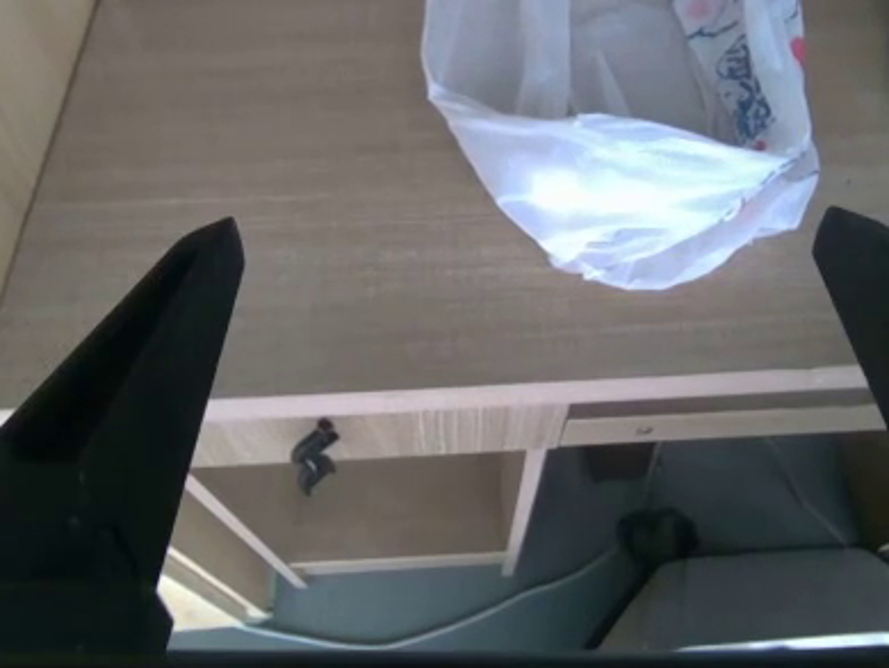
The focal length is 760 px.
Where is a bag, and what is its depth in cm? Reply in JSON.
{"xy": [616, 49], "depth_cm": 51.8}
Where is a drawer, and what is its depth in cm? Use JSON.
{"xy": [514, 427], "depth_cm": 48.4}
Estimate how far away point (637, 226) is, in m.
0.386
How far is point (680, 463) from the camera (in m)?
1.084
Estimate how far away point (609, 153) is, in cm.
37.1
